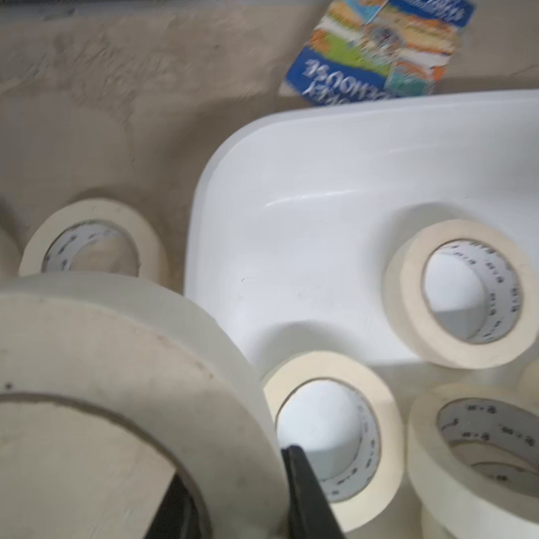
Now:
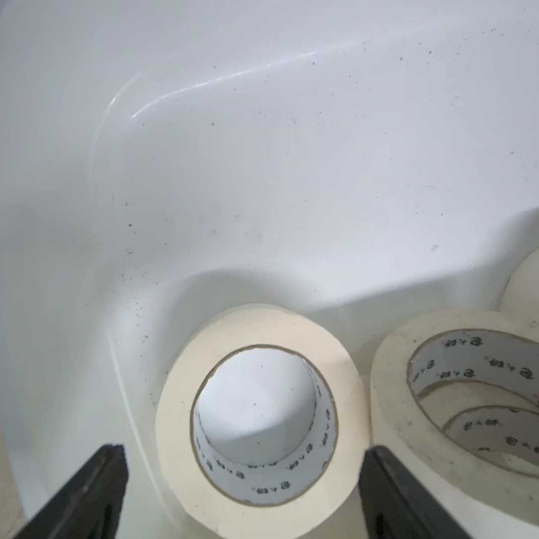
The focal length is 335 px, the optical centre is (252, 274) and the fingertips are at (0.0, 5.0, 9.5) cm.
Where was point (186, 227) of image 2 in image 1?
[282, 288]
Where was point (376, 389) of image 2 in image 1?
[414, 425]
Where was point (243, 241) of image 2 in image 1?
[322, 307]
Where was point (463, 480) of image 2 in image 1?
[473, 486]
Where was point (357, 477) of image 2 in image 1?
[394, 494]
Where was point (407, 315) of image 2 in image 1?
[439, 382]
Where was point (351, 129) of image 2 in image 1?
[408, 243]
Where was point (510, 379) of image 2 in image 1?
[517, 445]
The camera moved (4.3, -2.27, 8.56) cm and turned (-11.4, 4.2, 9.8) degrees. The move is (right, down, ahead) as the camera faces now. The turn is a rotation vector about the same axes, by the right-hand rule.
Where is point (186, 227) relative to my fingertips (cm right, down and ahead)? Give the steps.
Same point in image 1: (282, 288)
Lens distortion: small
Without the rotation = (282, 288) rotated by (11.4, -4.2, -9.8) degrees = (254, 218)
Shift in x = 254 − 186 = 68 px
Pixels from centre = 254 − 252 = 2 px
Depth = (focal length × move right − pixels from centre × move ahead) ÷ shift = (335 × 4.3 − 2 × 8.56) ÷ 68 = (1440.5 − 17.12) ÷ 68 = 1423.38 ÷ 68 = 20.9 cm
Right of the camera ≈ -4.1 cm
Down from the camera ≈ -2.7 cm
Offset = (right, down, depth) − fingertips = (-4.1, -2.7, 20.9) − (0.0, 5.0, 9.5) = (-4.1, -7.7, 11.4) cm
Is that point where the fingertips would close? no
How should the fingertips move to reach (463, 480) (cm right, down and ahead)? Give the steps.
Same point in image 1: (473, 486)
Lens distortion: small
Without the rotation = (473, 486) rotated by (11.4, -4.2, -9.8) degrees = (446, 363)
Shift in y = 363 − 480 = -117 px
Pixels from centre = 363 − 274 = 89 px
Depth = (focal length × move down − pixels from centre × move ahead) ÷ shift = (335 × (-2.27) − 89 × 8.56) ÷ (-117) = (-760.45 − 761.84) ÷ (-117) = -1522.29 ÷ (-117) = 13.0 cm
Right of the camera ≈ 8.2 cm
Down from the camera ≈ 7.5 cm
Offset = (right, down, depth) − fingertips = (8.2, 7.5, 13.0) − (0.0, 5.0, 9.5) = (8.2, 2.5, 3.5) cm
Is that point where the fingertips would close? no
